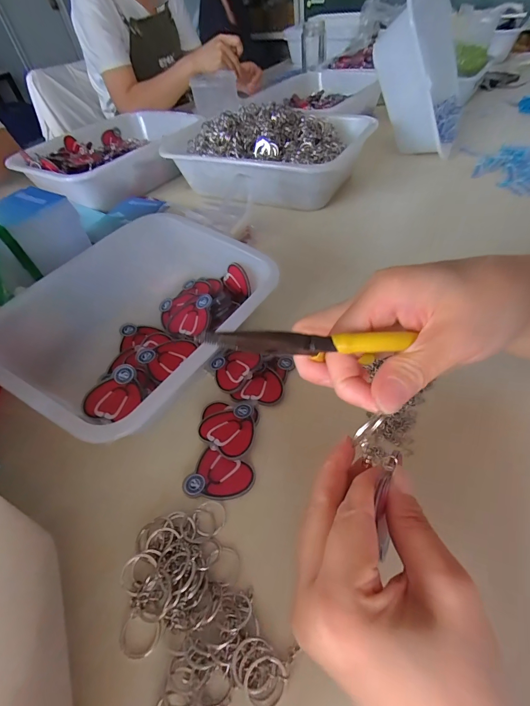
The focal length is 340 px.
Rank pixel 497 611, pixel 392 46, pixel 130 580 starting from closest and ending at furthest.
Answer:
pixel 497 611 → pixel 130 580 → pixel 392 46

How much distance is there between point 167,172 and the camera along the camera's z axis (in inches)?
26.63

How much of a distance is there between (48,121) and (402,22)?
1263 millimetres

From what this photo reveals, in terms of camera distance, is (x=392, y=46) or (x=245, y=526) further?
(x=392, y=46)

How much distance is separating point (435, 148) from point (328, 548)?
789 millimetres

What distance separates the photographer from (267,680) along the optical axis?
0.18 m

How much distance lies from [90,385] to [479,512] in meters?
0.34

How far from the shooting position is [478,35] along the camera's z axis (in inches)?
35.74

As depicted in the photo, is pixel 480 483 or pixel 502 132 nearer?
pixel 480 483

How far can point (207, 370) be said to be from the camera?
0.35 metres

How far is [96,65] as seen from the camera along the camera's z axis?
98.7 cm

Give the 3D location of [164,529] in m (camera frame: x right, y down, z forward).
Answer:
(-0.072, 0.128, 0.240)

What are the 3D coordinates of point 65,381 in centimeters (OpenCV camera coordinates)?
(-18.5, 2.8, 31.9)

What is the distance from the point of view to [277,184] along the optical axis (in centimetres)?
52.7

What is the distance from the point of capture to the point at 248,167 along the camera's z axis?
0.52 meters

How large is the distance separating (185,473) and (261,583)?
102mm

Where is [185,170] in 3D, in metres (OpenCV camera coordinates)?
(-0.137, -0.313, 0.603)

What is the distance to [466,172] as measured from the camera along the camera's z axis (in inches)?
24.66

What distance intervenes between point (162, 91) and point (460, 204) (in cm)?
89.9

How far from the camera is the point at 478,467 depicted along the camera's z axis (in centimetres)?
24.1

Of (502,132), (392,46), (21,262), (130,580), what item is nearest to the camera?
(130,580)

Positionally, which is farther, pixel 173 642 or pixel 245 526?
pixel 245 526

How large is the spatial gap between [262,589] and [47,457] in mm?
216
